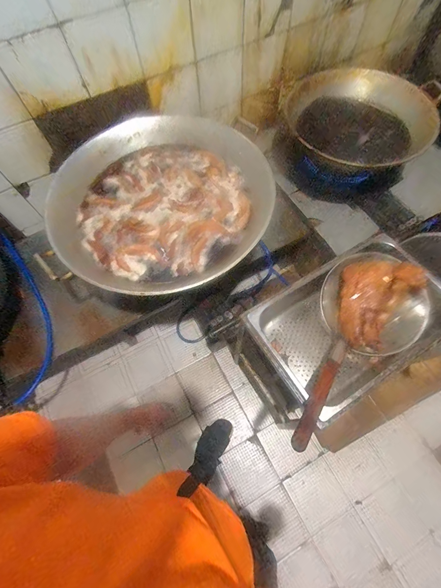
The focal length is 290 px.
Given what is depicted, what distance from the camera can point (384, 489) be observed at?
1185 mm

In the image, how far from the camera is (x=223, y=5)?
100.0 centimetres

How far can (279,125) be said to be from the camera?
1397 millimetres

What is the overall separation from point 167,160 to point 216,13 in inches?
20.16

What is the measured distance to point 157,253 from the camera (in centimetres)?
97.1

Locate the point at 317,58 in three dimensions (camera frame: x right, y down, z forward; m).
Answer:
(0.468, -1.136, 1.381)

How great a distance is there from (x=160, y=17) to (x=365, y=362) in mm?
1349

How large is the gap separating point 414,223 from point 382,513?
1190mm

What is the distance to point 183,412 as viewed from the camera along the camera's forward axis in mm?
1348

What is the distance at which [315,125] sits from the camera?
1294 millimetres

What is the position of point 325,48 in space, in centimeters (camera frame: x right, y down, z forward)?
(50.2, -117.0, 136.6)

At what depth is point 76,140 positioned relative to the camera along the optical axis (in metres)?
1.25

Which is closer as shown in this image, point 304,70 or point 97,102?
point 97,102

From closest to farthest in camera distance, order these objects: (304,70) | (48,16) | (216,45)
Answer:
(48,16)
(216,45)
(304,70)

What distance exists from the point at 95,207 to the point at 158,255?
352 mm

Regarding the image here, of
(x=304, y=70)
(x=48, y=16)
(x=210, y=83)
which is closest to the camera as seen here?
(x=48, y=16)

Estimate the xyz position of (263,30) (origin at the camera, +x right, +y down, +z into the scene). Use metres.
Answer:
(0.173, -1.049, 1.141)

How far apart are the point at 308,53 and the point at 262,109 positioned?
290mm

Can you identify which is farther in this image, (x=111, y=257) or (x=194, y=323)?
(x=194, y=323)

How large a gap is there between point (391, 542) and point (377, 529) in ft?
0.18

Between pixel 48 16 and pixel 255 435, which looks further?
pixel 255 435

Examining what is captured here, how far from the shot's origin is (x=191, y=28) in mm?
1003

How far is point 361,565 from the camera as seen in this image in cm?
108.4
